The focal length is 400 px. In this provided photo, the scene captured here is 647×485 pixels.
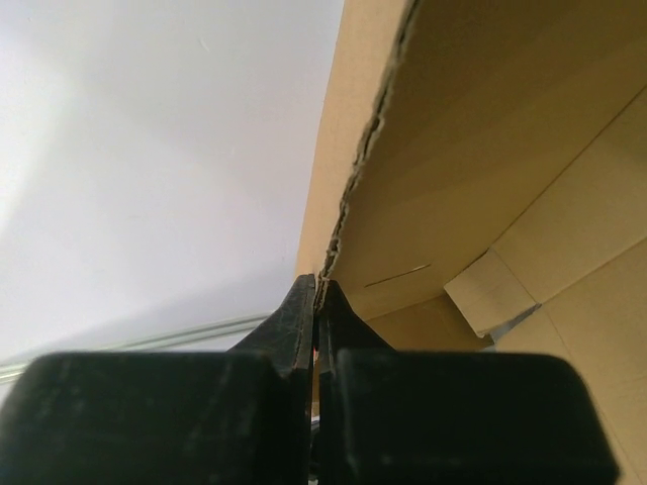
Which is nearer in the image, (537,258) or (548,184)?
(548,184)

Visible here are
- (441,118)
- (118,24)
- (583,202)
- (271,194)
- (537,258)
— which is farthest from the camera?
(271,194)

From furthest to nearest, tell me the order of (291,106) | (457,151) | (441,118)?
(291,106), (457,151), (441,118)

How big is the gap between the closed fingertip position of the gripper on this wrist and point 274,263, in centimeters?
74.5

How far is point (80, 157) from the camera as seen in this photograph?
23.37 inches

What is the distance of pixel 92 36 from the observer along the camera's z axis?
48.7 centimetres

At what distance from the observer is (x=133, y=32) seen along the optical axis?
0.50 m

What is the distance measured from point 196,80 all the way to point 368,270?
1.482ft

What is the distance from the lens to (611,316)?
0.24 metres

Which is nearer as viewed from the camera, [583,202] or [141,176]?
[583,202]

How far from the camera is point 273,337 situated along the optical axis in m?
0.09

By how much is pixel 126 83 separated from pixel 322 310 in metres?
0.56

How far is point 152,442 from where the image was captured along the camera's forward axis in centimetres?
3.0

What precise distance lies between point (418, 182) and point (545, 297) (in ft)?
0.53

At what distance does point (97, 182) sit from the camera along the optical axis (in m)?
0.63

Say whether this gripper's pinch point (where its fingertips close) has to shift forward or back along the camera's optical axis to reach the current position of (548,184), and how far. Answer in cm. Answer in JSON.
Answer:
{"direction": "forward", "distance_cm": 11.0}

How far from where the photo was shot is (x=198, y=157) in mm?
647

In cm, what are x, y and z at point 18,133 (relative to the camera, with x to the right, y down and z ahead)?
(-42.8, -15.1, 54.7)

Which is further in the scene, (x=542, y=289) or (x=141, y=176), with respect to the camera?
(x=141, y=176)

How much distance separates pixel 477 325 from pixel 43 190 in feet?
2.16

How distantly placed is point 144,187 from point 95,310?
0.36 meters

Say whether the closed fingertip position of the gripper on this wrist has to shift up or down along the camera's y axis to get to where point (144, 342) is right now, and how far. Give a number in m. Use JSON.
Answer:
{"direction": "down", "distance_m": 0.227}

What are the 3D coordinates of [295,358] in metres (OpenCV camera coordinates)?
(-0.006, 0.023, 0.077)

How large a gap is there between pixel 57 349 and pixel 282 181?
67.6 cm

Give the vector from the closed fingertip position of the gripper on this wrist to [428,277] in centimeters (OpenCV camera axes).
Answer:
(8.1, 0.9, 15.0)

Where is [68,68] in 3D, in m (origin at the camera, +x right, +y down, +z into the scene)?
(-0.331, -0.224, 0.504)

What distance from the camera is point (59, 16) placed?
46.4 cm
